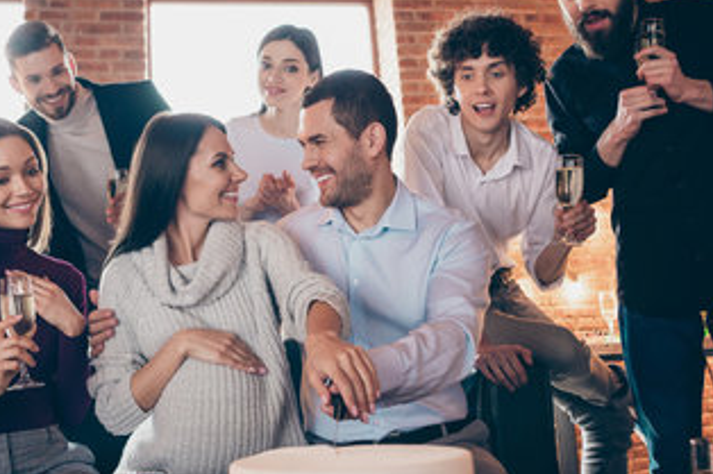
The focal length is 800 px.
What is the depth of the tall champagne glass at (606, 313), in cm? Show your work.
Edges: (605, 290), (612, 336)
Real span ~ 27.5 cm
Span in pixels = sqrt((612 - 605)**2 + (336 - 290)**2) = 47 px
Depth = focal length * real span / span in pixels = 800 * 27.5 / 47 = 468.1 cm
